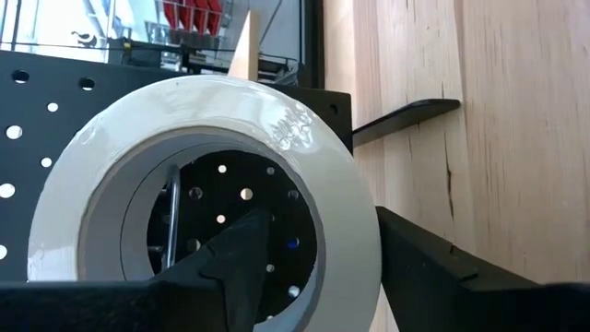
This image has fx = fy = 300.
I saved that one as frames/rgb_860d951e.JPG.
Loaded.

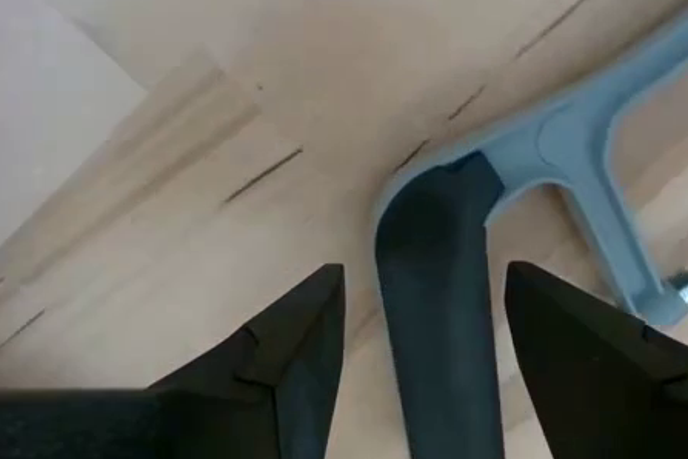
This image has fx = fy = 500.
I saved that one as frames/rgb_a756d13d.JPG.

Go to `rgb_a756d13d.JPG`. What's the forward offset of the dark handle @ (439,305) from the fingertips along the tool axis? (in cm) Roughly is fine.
1 centimetre
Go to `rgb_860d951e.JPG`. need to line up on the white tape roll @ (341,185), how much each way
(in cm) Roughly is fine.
right by 0 centimetres; up by 2 centimetres
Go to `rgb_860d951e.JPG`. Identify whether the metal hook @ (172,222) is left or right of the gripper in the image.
left
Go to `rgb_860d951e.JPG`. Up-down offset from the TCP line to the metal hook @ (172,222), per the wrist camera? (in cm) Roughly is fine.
down by 1 centimetre
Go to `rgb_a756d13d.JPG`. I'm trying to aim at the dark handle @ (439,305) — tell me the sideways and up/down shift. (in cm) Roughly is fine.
right by 0 centimetres; down by 1 centimetre
